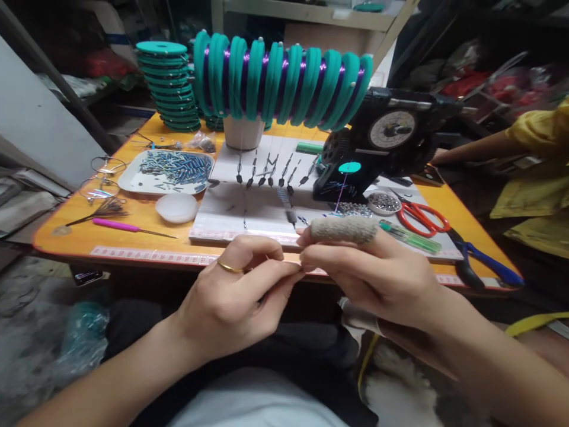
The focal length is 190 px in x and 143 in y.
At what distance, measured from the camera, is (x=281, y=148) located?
39.8cm

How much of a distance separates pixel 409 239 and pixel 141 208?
40.0cm

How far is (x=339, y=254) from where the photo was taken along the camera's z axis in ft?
0.38

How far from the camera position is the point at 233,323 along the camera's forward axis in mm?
111

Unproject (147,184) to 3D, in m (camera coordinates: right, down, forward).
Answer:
(-0.227, -0.063, 0.281)

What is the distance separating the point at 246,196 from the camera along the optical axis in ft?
0.95

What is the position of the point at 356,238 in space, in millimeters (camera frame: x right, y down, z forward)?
(43, 20, 123)

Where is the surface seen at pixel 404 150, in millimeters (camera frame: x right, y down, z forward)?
(144, -102, 257)

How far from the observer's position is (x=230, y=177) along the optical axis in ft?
1.04

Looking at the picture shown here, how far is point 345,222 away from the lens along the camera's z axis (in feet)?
0.42

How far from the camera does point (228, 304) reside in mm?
109

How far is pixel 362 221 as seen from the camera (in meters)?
0.12

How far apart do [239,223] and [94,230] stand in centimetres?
20.0

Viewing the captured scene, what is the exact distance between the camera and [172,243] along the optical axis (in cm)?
23.5

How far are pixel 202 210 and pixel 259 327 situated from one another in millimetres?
195

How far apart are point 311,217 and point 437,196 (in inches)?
12.35

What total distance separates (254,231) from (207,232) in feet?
0.21

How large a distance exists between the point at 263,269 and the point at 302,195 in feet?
0.72
